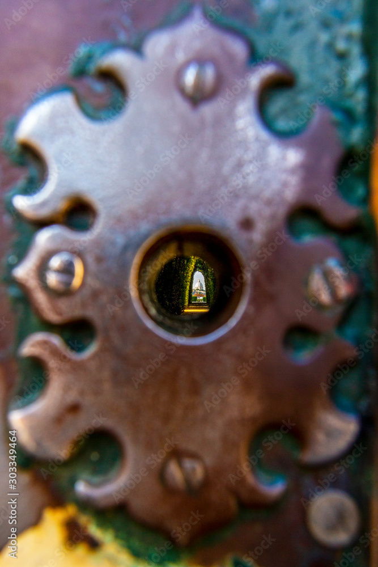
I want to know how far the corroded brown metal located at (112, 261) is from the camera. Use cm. 9.2 cm.
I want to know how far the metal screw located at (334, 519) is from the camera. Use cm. 9.3 cm.
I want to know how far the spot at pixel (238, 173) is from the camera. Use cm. 9.2 cm.
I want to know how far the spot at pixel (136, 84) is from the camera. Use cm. 9.2 cm.
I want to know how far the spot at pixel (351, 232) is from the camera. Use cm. 9.4 cm.
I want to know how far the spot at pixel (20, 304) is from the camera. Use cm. 9.6 cm.
